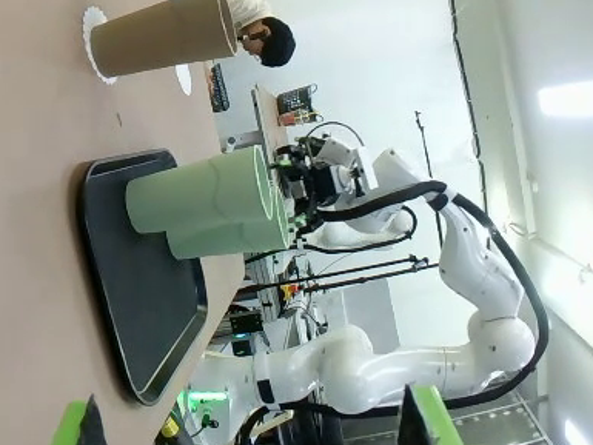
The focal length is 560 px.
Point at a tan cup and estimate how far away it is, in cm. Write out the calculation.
Position in the image: (188, 28)
Endpoints: (154, 4), (169, 66)
Apparent span = sqrt((169 - 154)^2 + (66 - 4)^2) = 64 px
True span: about 7.2 cm
Distance = focal length * true span / apparent span = 560 * 7.2 / 64 = 63.0 cm
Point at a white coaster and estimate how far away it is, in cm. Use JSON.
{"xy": [93, 17], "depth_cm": 61.8}
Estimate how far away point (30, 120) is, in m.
0.45
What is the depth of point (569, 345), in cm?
354.6
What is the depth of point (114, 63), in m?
0.61
